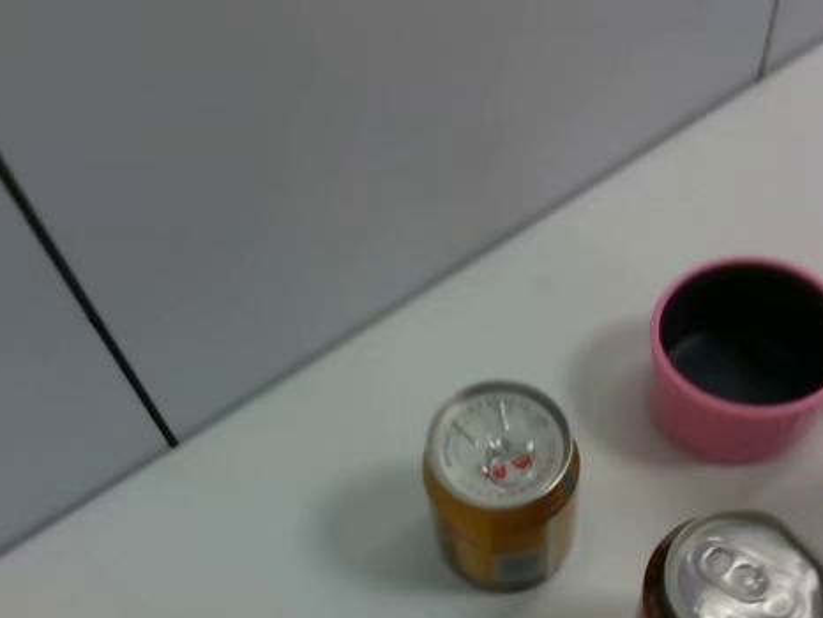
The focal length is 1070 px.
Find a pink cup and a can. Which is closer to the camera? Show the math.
Pink cup: at (753, 343), depth ≈ 51.2 cm
Can: at (502, 454), depth ≈ 41.1 cm
Depths: 41.1 < 51.2
Closer to the camera: can
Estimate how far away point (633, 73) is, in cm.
54.2
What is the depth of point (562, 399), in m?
0.522
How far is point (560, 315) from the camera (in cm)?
55.1
